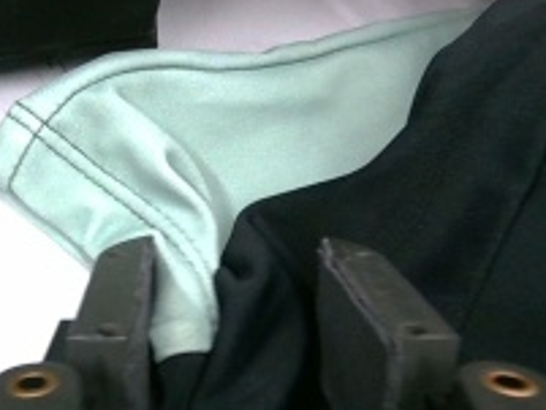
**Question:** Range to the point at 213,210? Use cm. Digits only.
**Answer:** 10.1

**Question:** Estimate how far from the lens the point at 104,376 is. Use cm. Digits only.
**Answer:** 6.5

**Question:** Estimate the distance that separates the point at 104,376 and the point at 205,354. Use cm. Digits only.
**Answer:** 2.5

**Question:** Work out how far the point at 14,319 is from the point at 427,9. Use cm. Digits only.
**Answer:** 13.5

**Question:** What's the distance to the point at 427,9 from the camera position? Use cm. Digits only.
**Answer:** 17.3

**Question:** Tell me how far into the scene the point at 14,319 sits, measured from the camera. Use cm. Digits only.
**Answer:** 10.6

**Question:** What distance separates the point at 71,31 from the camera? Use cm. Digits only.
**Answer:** 12.9

